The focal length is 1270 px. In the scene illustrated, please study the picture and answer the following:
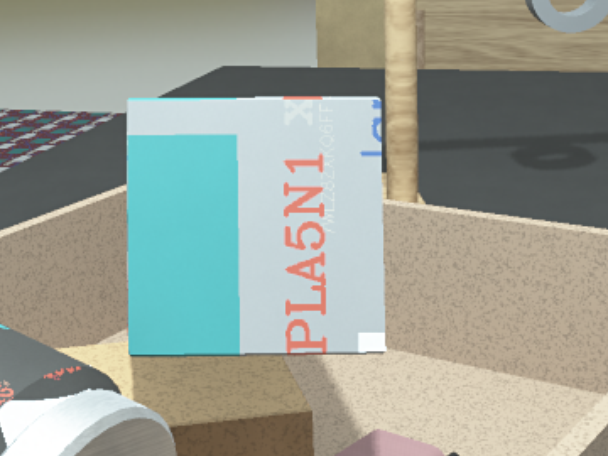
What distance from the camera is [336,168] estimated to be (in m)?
0.376

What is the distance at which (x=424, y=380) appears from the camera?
1.909 ft

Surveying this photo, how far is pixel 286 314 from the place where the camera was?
0.373 metres

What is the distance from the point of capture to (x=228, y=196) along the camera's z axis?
0.371m

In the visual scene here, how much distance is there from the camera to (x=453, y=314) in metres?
0.594

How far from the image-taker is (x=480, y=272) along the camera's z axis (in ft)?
1.906

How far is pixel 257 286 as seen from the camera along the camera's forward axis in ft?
1.219

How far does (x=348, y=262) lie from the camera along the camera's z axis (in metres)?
0.375

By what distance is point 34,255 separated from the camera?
58.5cm
